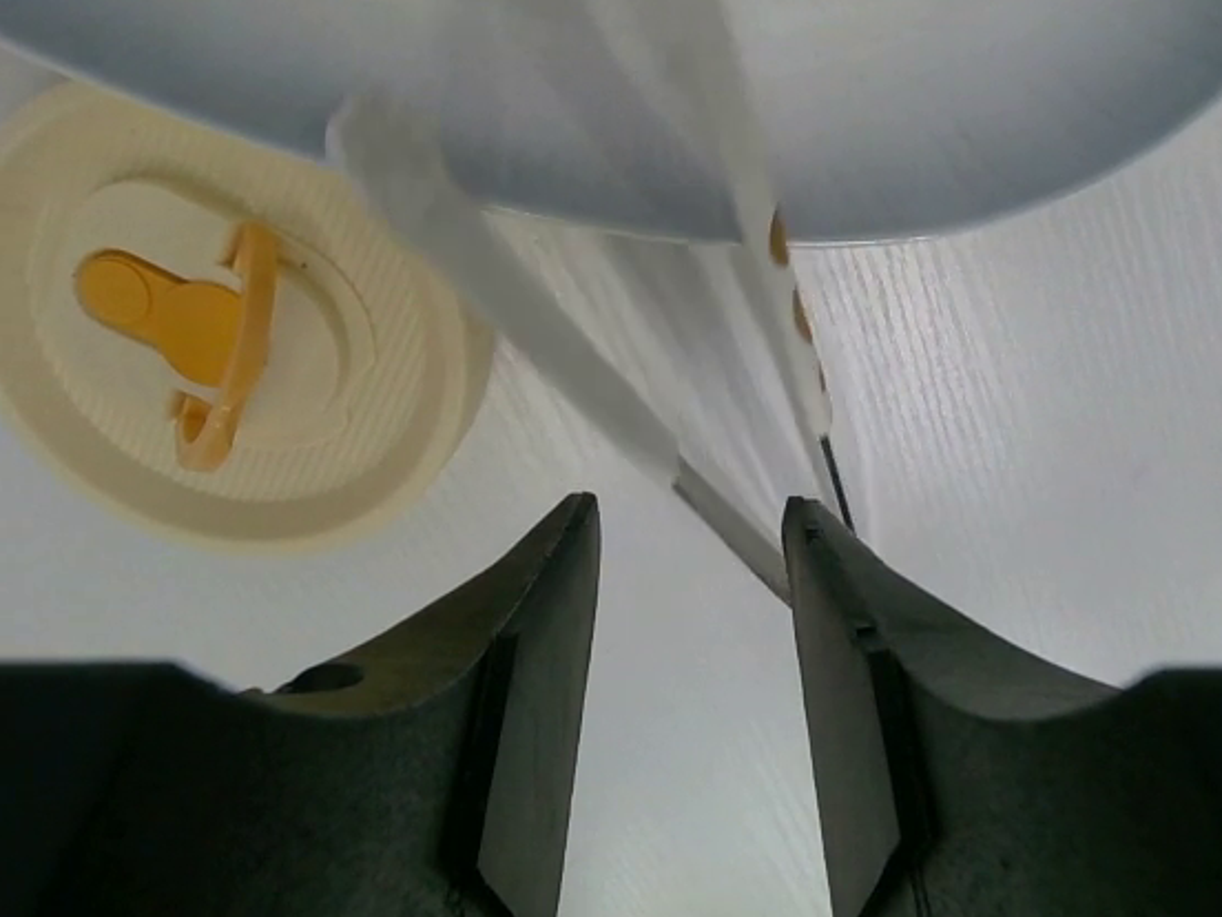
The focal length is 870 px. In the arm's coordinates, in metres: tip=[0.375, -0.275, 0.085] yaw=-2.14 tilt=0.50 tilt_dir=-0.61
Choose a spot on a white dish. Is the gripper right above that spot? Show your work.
White dish: pixel (968, 40)
Spot straight below the gripper: (694, 379)
Gap right in the image ≈ 0.056 m
Gap up in the image ≈ 0.080 m
Image right, in the arm's axes = (cos(yaw), sin(yaw)) = (cos(-2.14), sin(-2.14)) = (-0.539, -0.842)
Image up, in the arm's axes = (-sin(yaw), cos(yaw)) = (0.842, -0.539)
Move = gap right × image right + gap up × image up = 0.056 × (-0.539, -0.842) + 0.080 × (0.842, -0.539) = (0.037, -0.090) m
Target = tip + move = (0.375, -0.275) + (0.037, -0.090) = (0.412, -0.365) m
Length of the move = √(0.037² + (-0.090)²) = 0.097 m
Lined up (within 0.02 m)? 0.097 ≥ 0.02, so no
